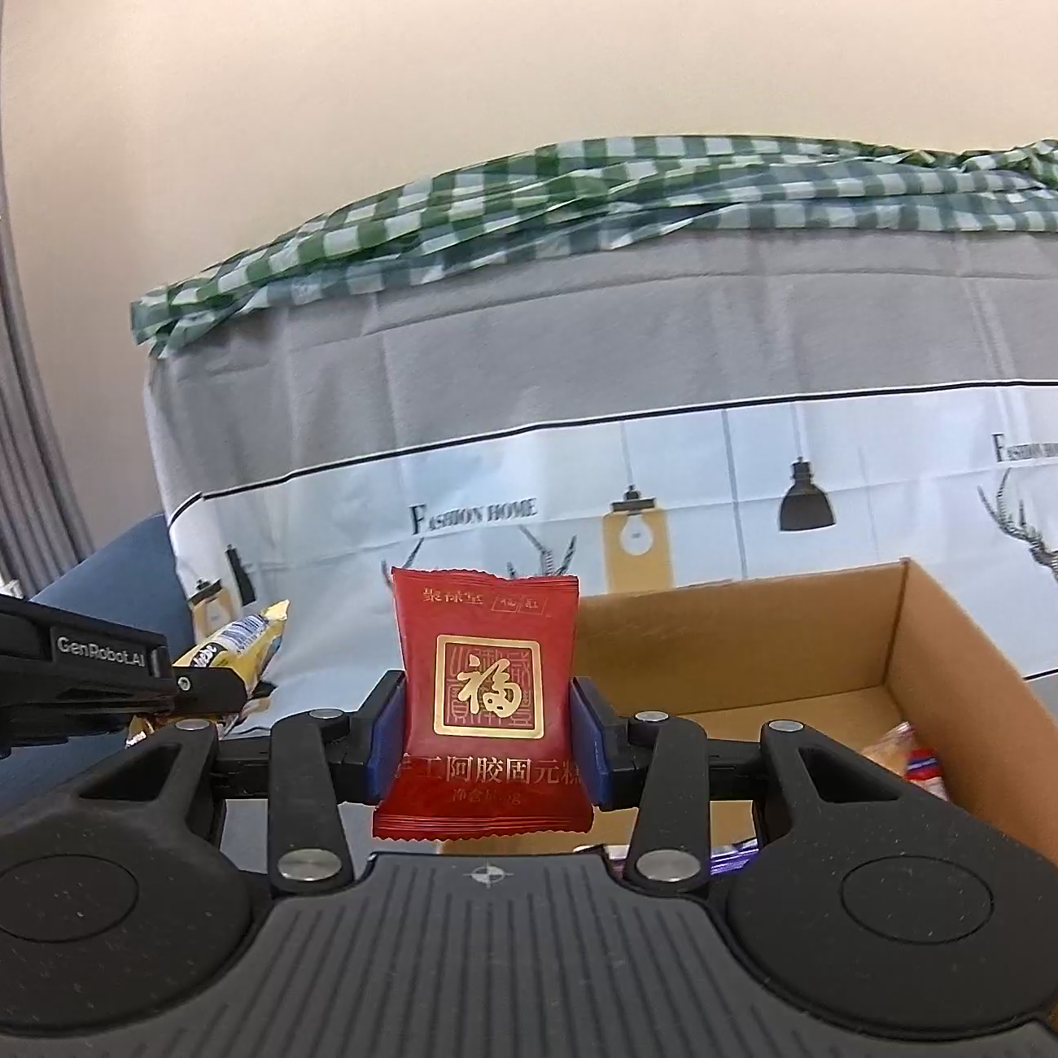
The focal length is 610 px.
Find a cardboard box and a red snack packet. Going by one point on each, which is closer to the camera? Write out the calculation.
Cardboard box: at (850, 652), depth ≈ 36.8 cm
Red snack packet: at (484, 644), depth ≈ 12.6 cm
Comparison: 12.6 < 36.8
Closer to the camera: red snack packet
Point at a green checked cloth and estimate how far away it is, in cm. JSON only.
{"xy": [583, 196], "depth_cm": 50.8}
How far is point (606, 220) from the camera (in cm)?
51.4
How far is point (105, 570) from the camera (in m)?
0.51
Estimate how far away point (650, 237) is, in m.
0.52
